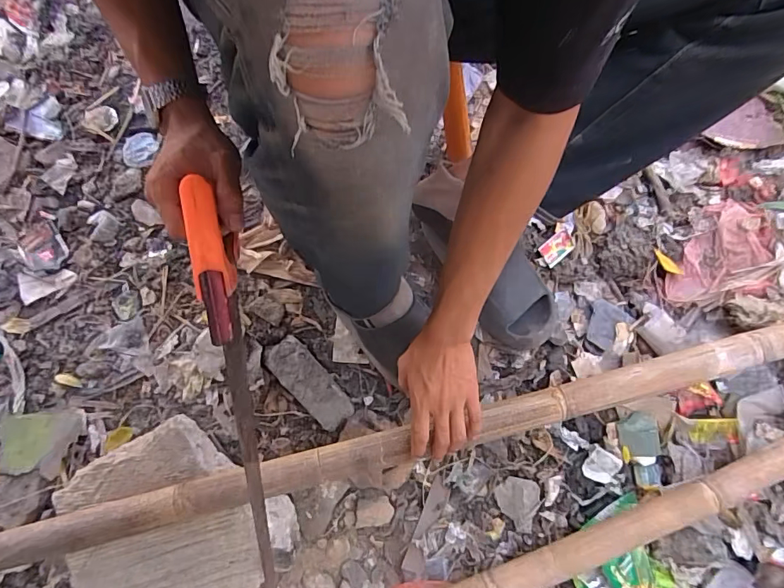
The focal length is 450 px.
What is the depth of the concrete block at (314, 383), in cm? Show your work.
Endpoints: (275, 344), (344, 422)
Real size ≈ 15.8 cm
Size in pixels = √((344 − 275)² + (422 − 344)²) = 104 px
Distance from the camera = focal length × real size / size in pixels = 450 × 15.8 / 104 = 68.4 cm
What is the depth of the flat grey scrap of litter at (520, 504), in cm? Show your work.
Endpoints: (518, 477), (518, 532)
Real size ≈ 8.3 cm
Size in pixels = 532 − 477 = 55 px
Distance from the camera = focal length × real size / size in pixels = 450 × 8.3 / 55 = 67.9 cm
